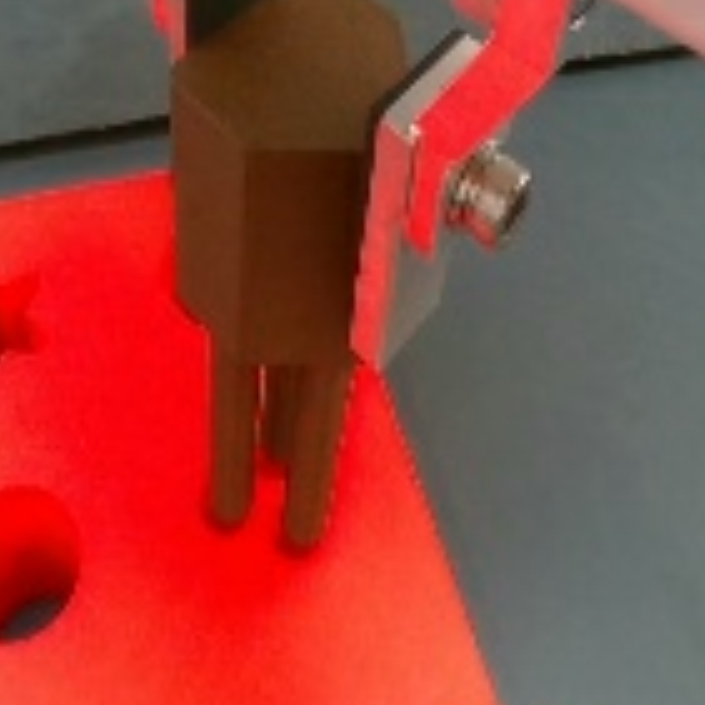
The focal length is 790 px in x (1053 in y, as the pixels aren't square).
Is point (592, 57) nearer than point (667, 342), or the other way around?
point (667, 342)

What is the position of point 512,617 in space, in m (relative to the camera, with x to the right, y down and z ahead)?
(0.052, 0.066, 0.267)

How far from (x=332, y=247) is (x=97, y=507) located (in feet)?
0.352

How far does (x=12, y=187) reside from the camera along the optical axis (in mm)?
327

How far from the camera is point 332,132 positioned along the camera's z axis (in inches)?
4.89

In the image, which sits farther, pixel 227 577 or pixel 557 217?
pixel 557 217

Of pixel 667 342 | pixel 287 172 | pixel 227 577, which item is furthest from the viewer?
pixel 667 342

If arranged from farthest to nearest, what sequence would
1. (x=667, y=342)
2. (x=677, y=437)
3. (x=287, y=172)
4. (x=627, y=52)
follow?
(x=627, y=52)
(x=667, y=342)
(x=677, y=437)
(x=287, y=172)

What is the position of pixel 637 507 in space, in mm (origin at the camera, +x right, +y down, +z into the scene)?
(102, 42, 297)

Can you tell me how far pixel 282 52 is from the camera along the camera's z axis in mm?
133

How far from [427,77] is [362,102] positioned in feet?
0.058

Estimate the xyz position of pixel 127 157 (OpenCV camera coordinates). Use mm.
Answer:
(-102, -66, 346)

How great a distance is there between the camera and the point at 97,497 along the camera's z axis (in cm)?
20.7

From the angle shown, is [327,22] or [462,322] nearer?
[327,22]

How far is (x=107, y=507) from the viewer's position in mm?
206

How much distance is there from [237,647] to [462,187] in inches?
4.61

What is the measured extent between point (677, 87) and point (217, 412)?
351mm

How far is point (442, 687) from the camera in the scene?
0.197 metres

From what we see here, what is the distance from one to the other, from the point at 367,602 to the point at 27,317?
0.405 feet

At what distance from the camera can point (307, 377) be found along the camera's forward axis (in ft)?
0.529

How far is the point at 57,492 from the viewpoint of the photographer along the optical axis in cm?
20.5

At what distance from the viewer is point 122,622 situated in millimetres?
191

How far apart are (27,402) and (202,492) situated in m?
0.056
